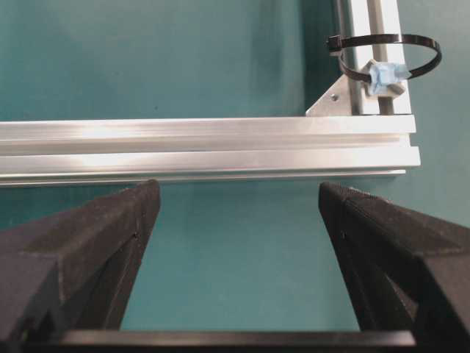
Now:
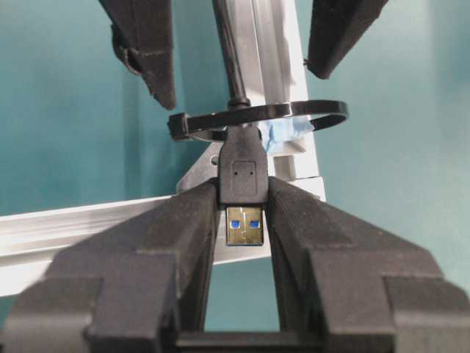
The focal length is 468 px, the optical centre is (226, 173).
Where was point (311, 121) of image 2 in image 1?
[410, 71]
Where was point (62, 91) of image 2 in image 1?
[219, 50]
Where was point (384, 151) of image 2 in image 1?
[455, 114]
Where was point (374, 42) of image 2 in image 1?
[448, 34]
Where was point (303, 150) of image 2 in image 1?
[400, 93]
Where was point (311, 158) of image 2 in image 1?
[405, 100]
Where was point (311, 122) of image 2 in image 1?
[410, 71]
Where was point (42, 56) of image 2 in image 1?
[207, 25]
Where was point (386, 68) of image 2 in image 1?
[457, 53]
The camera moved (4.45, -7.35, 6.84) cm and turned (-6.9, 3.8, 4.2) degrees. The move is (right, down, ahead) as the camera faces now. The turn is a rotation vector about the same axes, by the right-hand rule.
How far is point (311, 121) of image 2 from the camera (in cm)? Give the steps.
Match in image 1: (410, 71)
Lens distortion: small
Without the rotation = (410, 71) rotated by (6.9, -3.8, -4.2) degrees = (371, 1)
Shift in y = 1 - 121 = -120 px
Pixels from centre = 1 - 173 = -172 px
Depth = (focal length · move down - pixels from centre · move ahead) / shift = (468 · (-7.35) - (-172) · 6.84) / (-120) = (-3439.8 - (-1176.48)) / (-120) = -2263.32 / (-120) = 18.9 cm
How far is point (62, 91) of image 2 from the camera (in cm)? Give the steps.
Match in image 1: (219, 50)
Lens distortion: small
Without the rotation = (219, 50) rotated by (6.9, -3.8, -4.2) degrees = (175, -11)
Shift in x = 175 - 62 = 113 px
Pixels from centre = 175 - 226 = -51 px
Depth = (focal length · move right - pixels from centre · move ahead) / shift = (468 · 4.45 - (-51) · 6.84) / 113 = (2082.6 - (-348.84)) / 113 = 2431.44 / 113 = 21.5 cm
